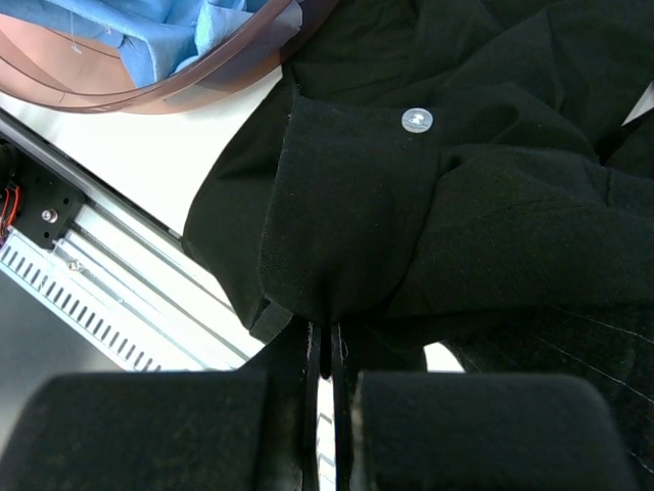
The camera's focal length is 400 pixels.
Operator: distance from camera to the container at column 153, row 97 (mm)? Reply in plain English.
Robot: Depth: 281 millimeters.
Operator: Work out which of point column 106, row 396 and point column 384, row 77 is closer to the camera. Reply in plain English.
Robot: Point column 106, row 396 is the nearer one.
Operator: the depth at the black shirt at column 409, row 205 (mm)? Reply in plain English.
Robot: The camera is 137 millimeters from the black shirt at column 409, row 205.
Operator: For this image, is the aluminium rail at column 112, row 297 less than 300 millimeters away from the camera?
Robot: no
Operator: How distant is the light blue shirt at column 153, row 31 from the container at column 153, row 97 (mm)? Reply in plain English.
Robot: Roughly 43 millimeters.
